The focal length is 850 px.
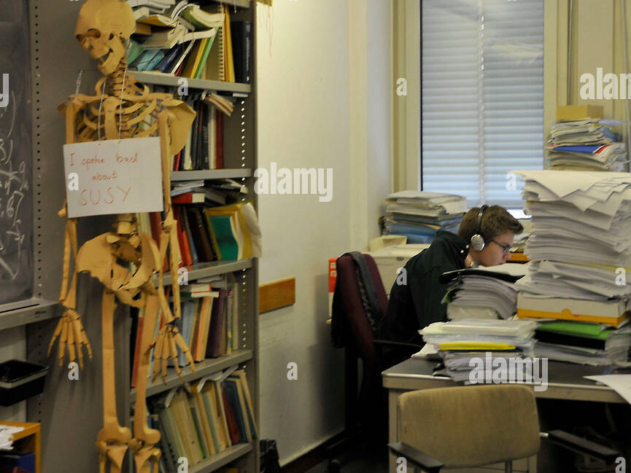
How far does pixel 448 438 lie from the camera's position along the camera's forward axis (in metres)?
2.45

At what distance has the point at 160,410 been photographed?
2914 mm

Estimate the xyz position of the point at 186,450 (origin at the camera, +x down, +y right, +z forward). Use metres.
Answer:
(0.75, -0.45, 3.00)

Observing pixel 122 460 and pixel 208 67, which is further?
pixel 208 67

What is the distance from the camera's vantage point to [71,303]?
99.4 inches

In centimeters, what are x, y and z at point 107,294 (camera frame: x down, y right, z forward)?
(17, -63, 257)

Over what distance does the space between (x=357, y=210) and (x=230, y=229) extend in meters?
2.12

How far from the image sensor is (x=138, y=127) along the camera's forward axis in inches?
99.9

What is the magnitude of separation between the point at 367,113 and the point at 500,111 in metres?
0.96

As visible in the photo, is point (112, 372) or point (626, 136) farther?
point (626, 136)

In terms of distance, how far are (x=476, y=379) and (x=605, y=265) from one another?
57 centimetres

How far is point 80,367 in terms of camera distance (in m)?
2.66

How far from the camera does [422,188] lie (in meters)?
5.76

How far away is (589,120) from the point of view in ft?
16.3

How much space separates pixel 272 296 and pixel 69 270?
1788 millimetres

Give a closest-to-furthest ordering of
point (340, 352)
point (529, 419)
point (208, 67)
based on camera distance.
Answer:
1. point (529, 419)
2. point (208, 67)
3. point (340, 352)

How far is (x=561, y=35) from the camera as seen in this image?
17.7ft

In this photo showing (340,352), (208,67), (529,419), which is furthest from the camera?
(340,352)

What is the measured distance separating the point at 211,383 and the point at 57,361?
656 millimetres

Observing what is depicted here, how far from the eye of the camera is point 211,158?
317 cm

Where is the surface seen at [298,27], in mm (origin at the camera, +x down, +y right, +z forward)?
(-1112, -89, 4509)

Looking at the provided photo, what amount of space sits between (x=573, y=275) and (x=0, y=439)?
1.81m

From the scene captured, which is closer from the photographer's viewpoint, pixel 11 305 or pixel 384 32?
pixel 11 305
